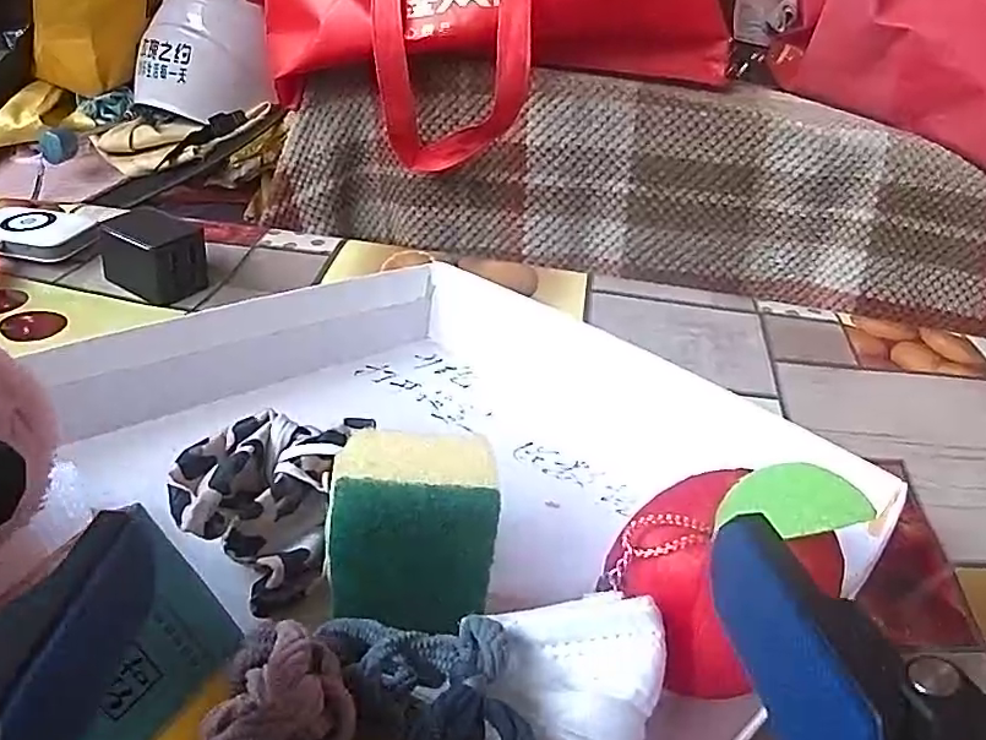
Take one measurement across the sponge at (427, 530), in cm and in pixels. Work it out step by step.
Actual size ≈ 4.2 cm
Edge pixels: (327, 521), (494, 536)
Size in pixels = √((494 − 327)² + (536 − 521)²) = 168 px
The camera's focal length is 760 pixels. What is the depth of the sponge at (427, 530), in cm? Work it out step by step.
Distance from the camera = focal length × actual size / size in pixels = 760 × 4.2 / 168 = 19.0 cm
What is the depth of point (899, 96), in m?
0.48
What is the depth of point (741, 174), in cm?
53.8
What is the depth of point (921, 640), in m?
0.20
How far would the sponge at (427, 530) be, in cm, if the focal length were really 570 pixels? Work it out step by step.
Distance from the camera = focal length × actual size / size in pixels = 570 × 4.2 / 168 = 14.2 cm
